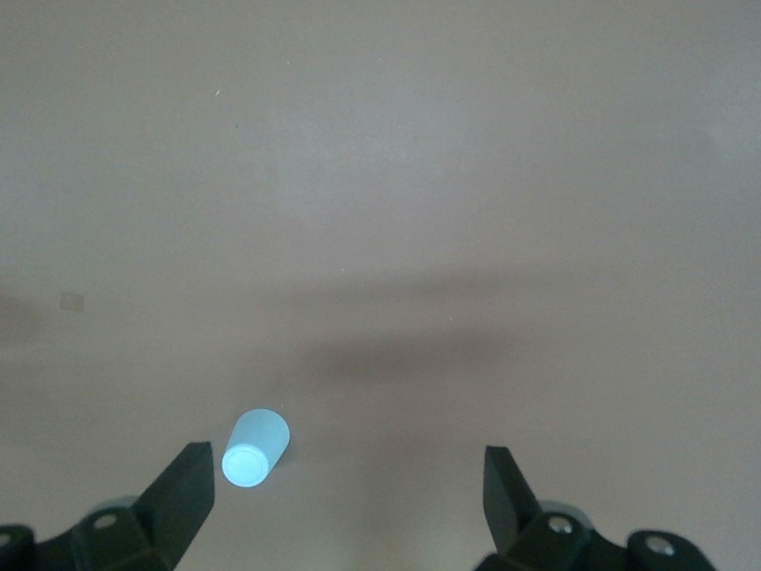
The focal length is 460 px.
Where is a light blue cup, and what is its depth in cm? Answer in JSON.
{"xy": [256, 447], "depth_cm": 54.5}
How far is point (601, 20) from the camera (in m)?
0.541
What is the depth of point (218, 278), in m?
0.590
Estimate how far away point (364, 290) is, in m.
0.595
